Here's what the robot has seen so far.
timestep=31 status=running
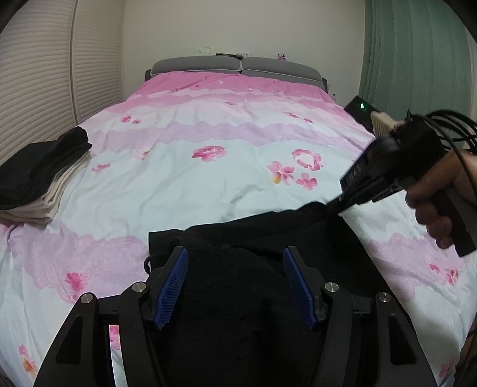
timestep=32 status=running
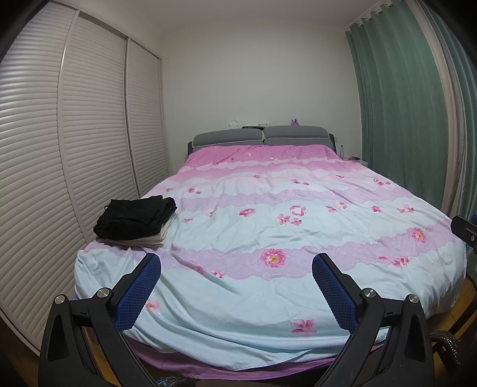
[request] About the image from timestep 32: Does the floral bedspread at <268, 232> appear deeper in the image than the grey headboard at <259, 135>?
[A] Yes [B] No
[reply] B
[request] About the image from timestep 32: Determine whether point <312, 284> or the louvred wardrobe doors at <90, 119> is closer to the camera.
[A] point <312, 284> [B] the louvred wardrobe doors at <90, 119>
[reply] A
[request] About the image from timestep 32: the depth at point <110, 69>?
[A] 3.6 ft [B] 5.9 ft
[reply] A
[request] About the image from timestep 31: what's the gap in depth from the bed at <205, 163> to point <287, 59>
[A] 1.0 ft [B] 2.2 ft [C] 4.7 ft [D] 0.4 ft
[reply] C
